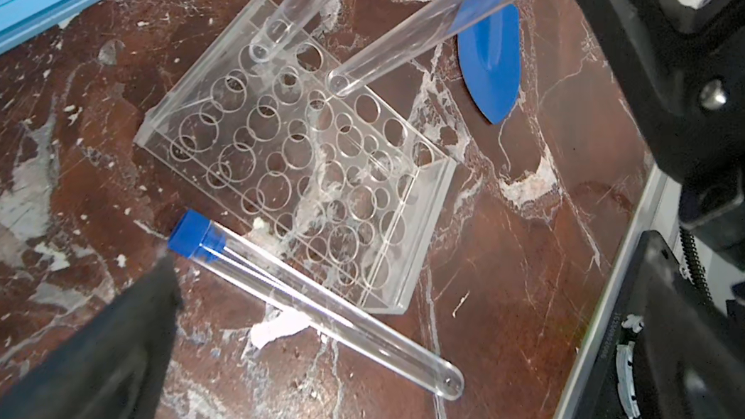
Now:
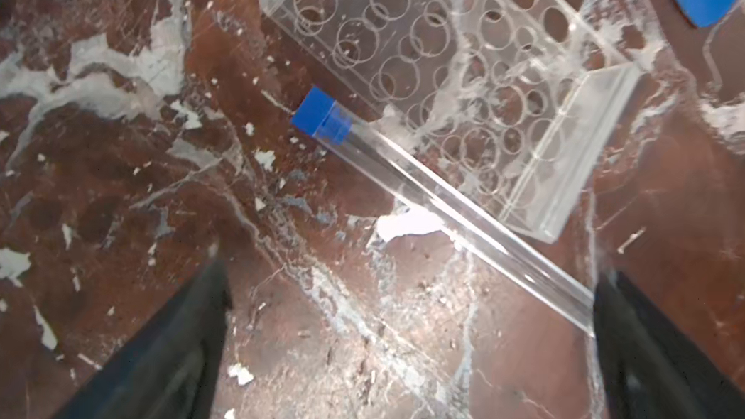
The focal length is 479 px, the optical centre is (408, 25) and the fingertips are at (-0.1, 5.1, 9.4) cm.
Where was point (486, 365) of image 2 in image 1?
out of view
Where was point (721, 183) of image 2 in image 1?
[519, 244]
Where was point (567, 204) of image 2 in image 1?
[412, 281]
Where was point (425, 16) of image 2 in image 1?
[290, 134]
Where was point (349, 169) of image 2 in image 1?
[223, 284]
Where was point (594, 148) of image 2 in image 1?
[428, 230]
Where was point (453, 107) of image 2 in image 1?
[314, 211]
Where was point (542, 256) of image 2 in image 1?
[396, 331]
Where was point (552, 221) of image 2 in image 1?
[402, 295]
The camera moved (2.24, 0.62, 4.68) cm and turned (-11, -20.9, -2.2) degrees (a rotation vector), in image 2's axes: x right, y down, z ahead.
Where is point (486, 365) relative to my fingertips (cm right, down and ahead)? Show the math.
In image 1: out of view, so can't triangulate
Depth by eye ≈ 18.9 cm
Right of the camera ≈ 3.1 cm
Down from the camera ≈ 12.6 cm
From the fingertips = (right, down, depth) − fingertips = (3.1, 12.6, 18.9) − (-0.1, 5.1, 9.4) = (3.2, 7.5, 9.5) cm
Between the fingers? no
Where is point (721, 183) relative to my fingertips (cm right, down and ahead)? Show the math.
In image 1: (519, 244)
Lens distortion: small, but non-square pixels can throw off triangulation
Depth by eye ≈ 23.7 cm
Right of the camera ≈ 15.5 cm
Down from the camera ≈ 7.3 cm
From the fingertips = (right, down, depth) − fingertips = (15.5, 7.3, 23.7) − (-0.1, 5.1, 9.4) = (15.6, 2.2, 14.3) cm
Between the fingers? no
